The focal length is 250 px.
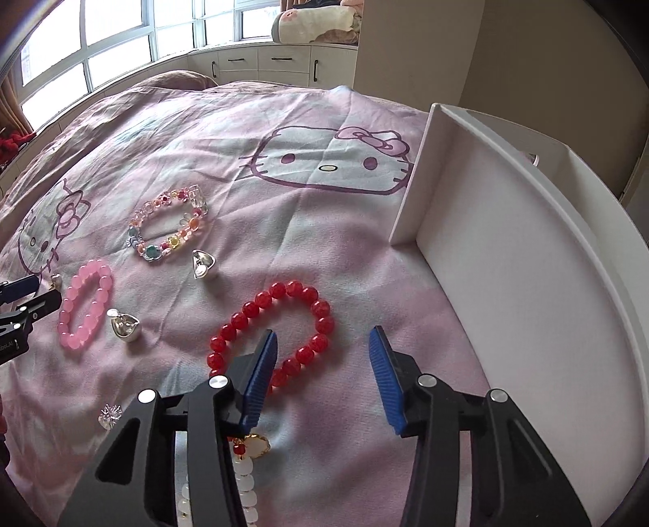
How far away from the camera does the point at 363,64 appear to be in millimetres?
643

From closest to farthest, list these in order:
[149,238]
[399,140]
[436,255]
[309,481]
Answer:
[309,481] → [436,255] → [149,238] → [399,140]

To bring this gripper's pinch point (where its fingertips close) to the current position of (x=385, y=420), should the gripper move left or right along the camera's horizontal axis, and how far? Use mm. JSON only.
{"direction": "right", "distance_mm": 29}

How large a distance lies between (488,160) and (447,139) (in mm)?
26

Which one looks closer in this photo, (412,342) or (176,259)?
(412,342)

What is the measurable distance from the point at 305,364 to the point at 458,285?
96 millimetres

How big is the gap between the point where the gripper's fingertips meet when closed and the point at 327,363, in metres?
0.014

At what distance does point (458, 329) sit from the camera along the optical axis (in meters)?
0.130

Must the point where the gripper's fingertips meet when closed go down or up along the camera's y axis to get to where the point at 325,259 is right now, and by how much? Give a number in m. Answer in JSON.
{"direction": "up", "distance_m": 0.043}

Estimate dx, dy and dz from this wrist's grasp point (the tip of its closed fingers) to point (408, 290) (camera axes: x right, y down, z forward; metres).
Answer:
(0.050, -0.024, 0.015)

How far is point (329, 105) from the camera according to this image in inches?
11.46

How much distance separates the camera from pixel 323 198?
0.590 ft

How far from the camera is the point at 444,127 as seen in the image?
0.093m

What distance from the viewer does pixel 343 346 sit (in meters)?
0.126

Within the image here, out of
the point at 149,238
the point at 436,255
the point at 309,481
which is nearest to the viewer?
the point at 309,481

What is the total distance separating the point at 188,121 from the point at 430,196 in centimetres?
34.8

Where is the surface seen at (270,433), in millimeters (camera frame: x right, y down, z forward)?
(-26, 80, 101)

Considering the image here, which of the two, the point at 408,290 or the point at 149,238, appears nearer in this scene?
the point at 408,290

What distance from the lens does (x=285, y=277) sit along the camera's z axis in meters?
0.149

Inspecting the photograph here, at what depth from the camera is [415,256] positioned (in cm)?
16.1

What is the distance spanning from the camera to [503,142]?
70mm

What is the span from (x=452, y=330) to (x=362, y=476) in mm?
95

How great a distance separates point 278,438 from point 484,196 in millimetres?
148

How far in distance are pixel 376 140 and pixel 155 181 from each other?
232 millimetres

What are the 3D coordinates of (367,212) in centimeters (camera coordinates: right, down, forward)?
(3.1, -4.1, 17.4)

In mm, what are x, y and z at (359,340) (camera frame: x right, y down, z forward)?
(19, 38, 127)

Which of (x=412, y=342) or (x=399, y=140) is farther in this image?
(x=399, y=140)
